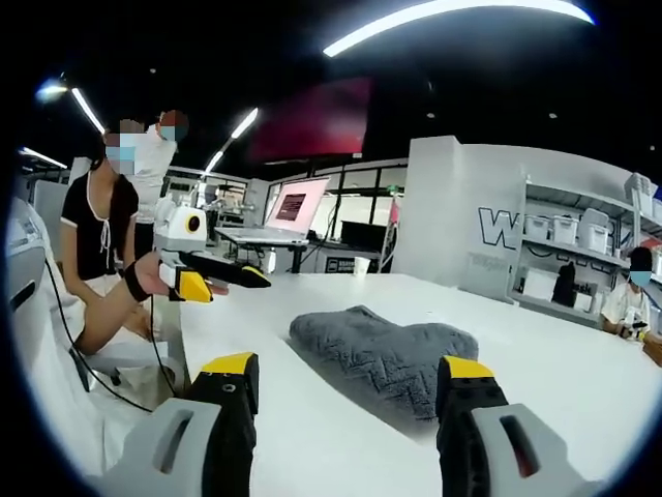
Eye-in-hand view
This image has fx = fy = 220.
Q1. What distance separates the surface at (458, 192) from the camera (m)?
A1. around 2.429 m

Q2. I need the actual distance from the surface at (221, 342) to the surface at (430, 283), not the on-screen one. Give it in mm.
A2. around 1103 mm

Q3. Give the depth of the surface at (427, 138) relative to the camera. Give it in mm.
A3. around 2587 mm

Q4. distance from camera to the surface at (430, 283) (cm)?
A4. around 114.6 cm

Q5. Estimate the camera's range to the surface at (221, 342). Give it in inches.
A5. around 10.4 in

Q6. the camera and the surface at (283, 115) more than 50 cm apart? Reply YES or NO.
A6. YES

